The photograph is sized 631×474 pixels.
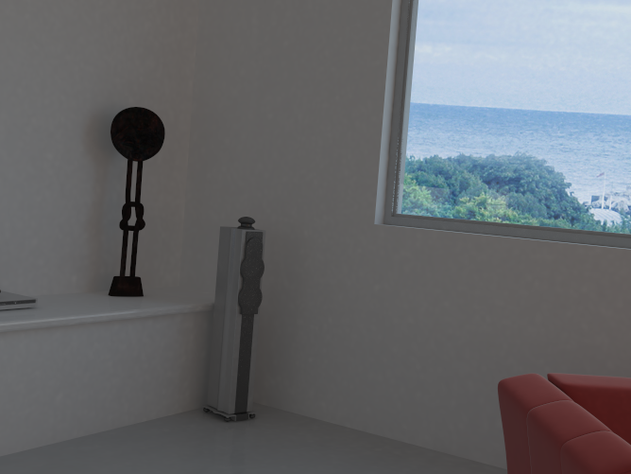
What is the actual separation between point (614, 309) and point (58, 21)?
3.36 metres

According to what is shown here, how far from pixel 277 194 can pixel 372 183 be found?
0.69m

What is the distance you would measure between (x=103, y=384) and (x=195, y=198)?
161 cm

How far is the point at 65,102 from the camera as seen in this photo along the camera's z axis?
480 centimetres

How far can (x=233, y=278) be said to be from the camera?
190 inches

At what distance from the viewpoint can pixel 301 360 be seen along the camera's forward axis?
5.12 metres

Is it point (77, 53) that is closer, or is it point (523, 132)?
point (523, 132)

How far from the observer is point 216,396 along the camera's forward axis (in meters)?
4.94

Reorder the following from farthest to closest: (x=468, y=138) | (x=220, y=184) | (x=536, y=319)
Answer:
(x=220, y=184), (x=468, y=138), (x=536, y=319)

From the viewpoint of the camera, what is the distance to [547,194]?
14.4 feet

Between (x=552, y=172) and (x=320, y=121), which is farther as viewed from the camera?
(x=320, y=121)

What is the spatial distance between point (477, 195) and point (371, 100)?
830mm

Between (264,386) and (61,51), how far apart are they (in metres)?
2.35

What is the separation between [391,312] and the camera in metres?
4.77

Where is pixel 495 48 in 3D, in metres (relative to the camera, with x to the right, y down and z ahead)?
(0.98, -1.02, 4.55)

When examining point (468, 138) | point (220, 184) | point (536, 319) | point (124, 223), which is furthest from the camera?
point (220, 184)

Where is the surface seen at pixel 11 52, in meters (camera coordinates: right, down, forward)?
(-1.63, -0.99, 4.48)

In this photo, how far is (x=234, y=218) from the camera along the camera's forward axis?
5426 mm

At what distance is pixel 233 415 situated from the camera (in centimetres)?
484

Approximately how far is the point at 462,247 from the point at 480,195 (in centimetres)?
32

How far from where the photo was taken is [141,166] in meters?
5.01

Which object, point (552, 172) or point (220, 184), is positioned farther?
point (220, 184)

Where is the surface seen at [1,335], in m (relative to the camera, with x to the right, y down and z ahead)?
(-1.46, 0.46, 3.90)
